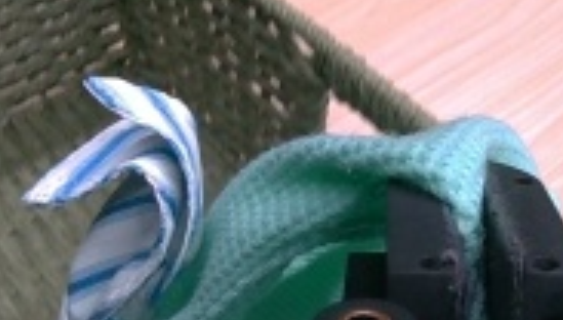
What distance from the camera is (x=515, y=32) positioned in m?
0.40

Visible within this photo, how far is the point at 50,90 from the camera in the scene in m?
0.35

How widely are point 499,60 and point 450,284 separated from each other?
0.33m

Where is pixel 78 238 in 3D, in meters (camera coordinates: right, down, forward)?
(-0.084, 0.034, 0.302)

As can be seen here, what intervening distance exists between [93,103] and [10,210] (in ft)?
0.23

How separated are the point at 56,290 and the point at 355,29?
0.22m

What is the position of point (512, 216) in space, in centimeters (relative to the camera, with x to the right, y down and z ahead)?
(3.1, 0.8, 8.6)

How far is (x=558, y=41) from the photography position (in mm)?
395

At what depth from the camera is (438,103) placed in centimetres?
35.9

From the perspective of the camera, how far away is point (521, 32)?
0.40 meters

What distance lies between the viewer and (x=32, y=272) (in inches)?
11.48

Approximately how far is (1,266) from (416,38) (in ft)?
0.81

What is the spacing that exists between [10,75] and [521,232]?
0.971 ft

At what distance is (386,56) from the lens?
383 mm

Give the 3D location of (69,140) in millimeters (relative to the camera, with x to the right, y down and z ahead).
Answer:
(-98, -9, 338)

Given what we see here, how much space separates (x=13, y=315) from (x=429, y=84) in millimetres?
230

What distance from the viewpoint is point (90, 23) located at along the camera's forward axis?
0.34 metres

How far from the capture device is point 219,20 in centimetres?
25.8
